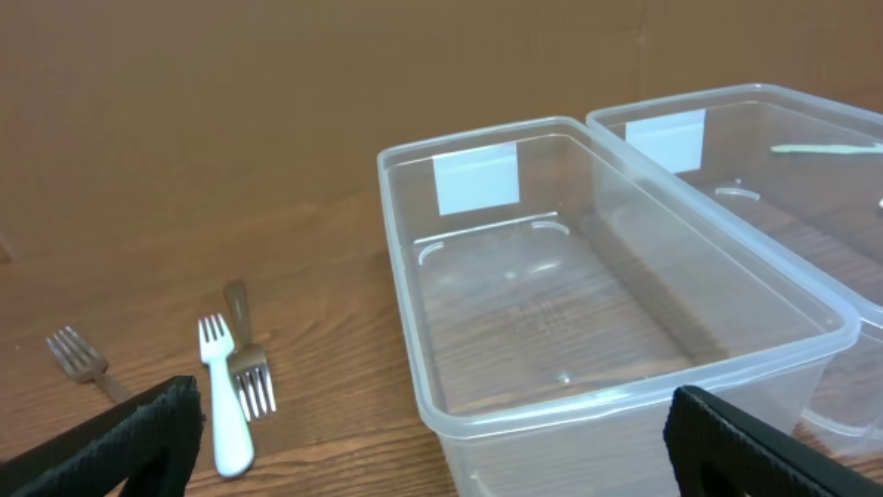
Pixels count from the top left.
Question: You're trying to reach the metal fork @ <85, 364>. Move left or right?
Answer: Left.

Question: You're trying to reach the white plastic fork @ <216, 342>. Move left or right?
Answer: Left.

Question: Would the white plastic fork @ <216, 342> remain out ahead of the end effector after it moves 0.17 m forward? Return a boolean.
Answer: True

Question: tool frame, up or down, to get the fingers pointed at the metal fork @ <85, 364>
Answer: Down.

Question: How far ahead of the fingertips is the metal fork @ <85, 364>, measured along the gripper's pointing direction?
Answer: 224 mm.

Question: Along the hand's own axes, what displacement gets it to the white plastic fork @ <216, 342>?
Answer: Left: 176 mm, down: 176 mm and forward: 234 mm.

